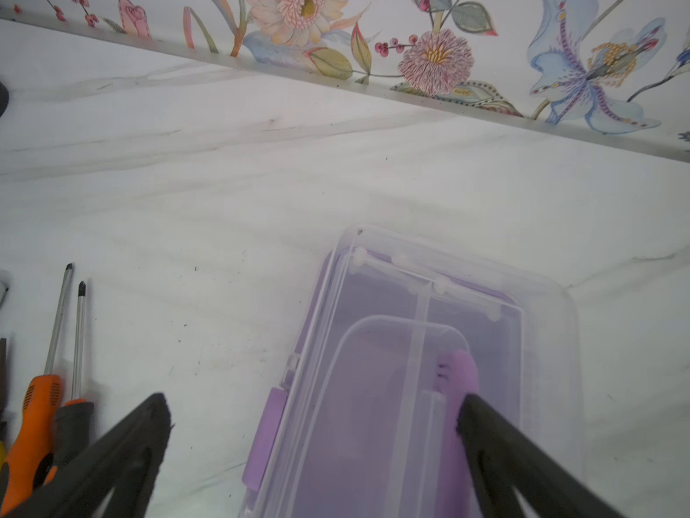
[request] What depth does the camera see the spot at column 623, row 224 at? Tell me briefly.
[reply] 36.9 centimetres.
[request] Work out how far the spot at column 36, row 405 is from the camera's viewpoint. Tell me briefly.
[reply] Somewhere near 21.0 centimetres.
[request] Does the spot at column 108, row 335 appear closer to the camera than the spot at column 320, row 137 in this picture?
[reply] Yes
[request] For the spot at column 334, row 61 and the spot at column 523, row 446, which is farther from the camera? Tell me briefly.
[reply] The spot at column 334, row 61.
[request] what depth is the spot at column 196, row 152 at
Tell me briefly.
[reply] Around 33.6 centimetres.
